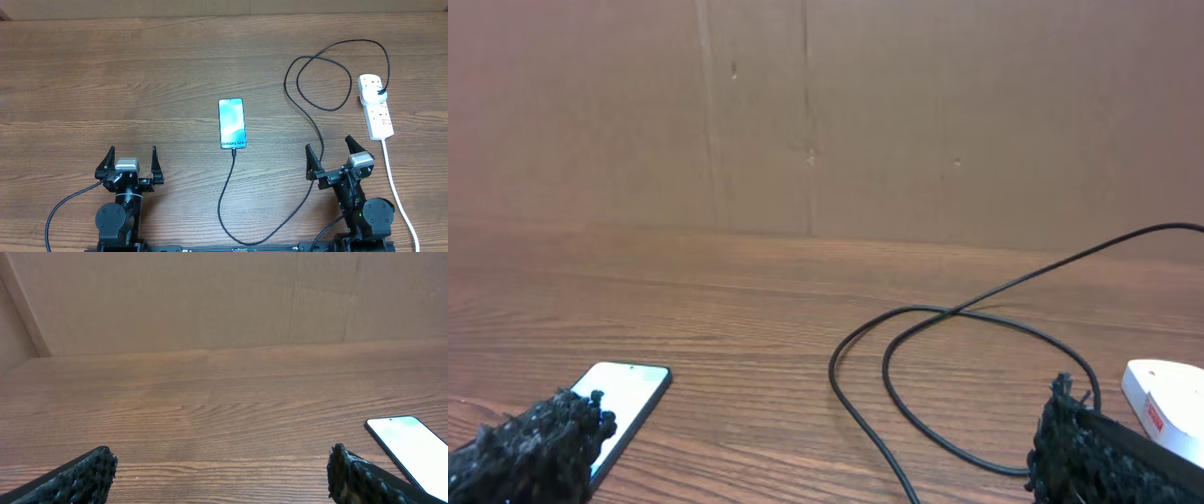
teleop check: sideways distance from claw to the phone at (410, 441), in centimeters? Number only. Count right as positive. 24.4
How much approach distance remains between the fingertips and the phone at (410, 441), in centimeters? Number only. 15.9
